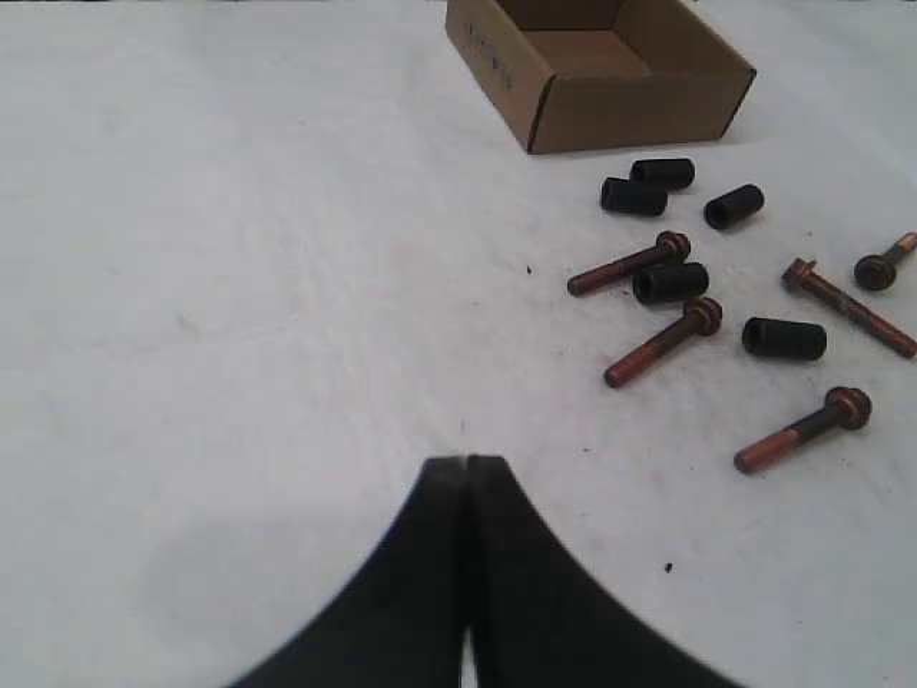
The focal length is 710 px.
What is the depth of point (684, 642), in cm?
23.7
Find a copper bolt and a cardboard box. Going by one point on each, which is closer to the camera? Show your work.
Copper bolt: pixel (848, 407), depth ≈ 30.9 cm
Cardboard box: pixel (641, 92), depth ≈ 41.3 cm
Compare the depths: 30.9 < 41.3
Closer: copper bolt
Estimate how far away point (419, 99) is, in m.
0.439
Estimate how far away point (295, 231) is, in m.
0.339
